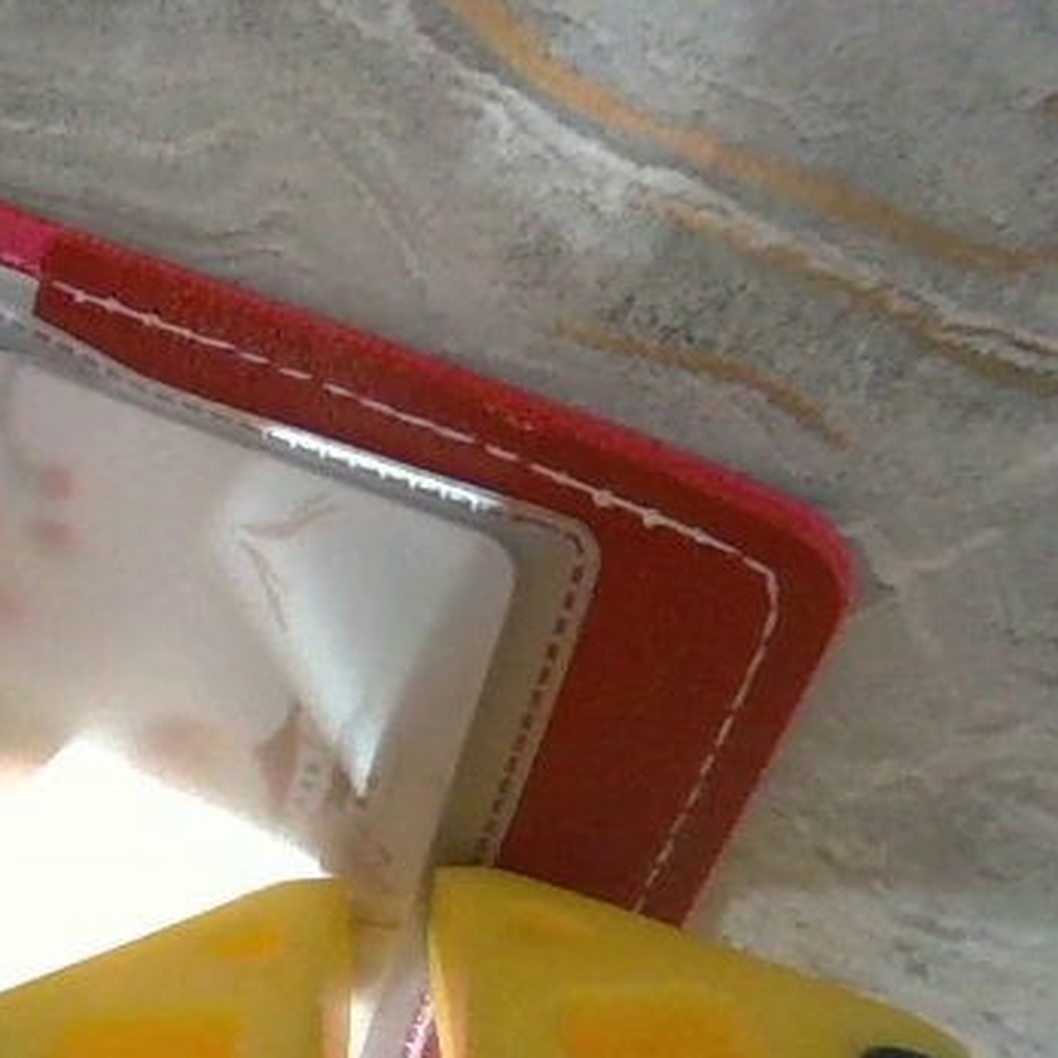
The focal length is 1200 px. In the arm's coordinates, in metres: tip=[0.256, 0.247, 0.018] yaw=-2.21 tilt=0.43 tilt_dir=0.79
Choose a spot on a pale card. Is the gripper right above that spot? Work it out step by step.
Pale card: pixel (172, 629)
Where the gripper would land: (398, 927)
Gap right in the image: about -0.017 m
Gap up in the image: about 0.023 m
Image right, in the arm's axes = (cos(yaw), sin(yaw)) = (cos(-2.21), sin(-2.21)) = (-0.597, -0.803)
Image up, in the arm's axes = (-sin(yaw), cos(yaw)) = (0.803, -0.597)
Move = gap right * image right + gap up * image up = -0.017 * (-0.597, -0.803) + 0.023 * (0.803, -0.597) = (0.029, 0.000) m
Goal = tip + move = (0.256, 0.247) + (0.029, 0.000) = (0.285, 0.247) m
Distance to move = sqrt(0.029^2 + 0.000^2) = 0.029 m
Lined up (within 0.02 m)? 0.029 >= 0.02, so no
